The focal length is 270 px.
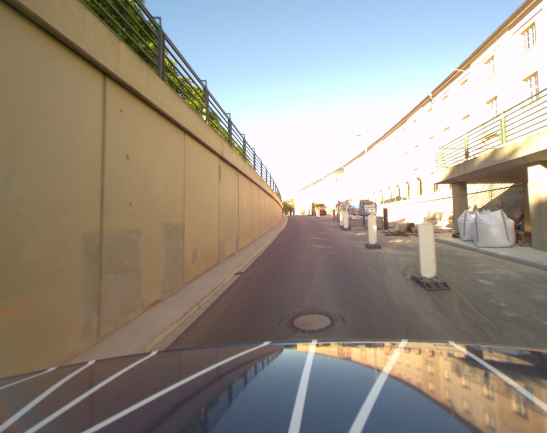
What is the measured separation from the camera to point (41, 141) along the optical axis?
2786 mm

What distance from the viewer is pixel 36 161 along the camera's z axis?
274cm

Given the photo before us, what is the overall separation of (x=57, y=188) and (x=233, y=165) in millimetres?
5697

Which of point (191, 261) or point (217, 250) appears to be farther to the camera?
point (217, 250)

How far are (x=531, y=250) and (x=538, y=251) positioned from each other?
0.55 metres

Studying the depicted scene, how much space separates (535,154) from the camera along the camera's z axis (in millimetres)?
6002

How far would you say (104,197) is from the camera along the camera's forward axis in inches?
139

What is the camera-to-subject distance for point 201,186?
248 inches

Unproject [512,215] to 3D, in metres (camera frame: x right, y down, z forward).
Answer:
(13.16, -0.01, 12.77)

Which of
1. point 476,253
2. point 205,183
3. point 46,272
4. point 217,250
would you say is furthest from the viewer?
point 476,253

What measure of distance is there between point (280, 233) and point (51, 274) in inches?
573

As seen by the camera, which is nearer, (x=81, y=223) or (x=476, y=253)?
(x=81, y=223)

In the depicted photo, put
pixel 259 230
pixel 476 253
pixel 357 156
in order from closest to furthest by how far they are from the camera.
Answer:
pixel 476 253 → pixel 259 230 → pixel 357 156

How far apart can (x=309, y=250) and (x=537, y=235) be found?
23.5 ft

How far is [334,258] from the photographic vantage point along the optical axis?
862cm

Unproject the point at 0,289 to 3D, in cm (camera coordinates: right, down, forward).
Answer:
(-210, 56, 249)

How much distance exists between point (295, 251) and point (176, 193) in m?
5.91

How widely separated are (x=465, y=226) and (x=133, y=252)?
403 inches

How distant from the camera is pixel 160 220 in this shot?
15.3ft

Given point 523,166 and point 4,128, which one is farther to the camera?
point 523,166

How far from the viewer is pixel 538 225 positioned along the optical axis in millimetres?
6442

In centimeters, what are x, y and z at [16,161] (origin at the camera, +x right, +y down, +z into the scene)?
(-210, -46, 258)

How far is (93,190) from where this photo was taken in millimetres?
3362
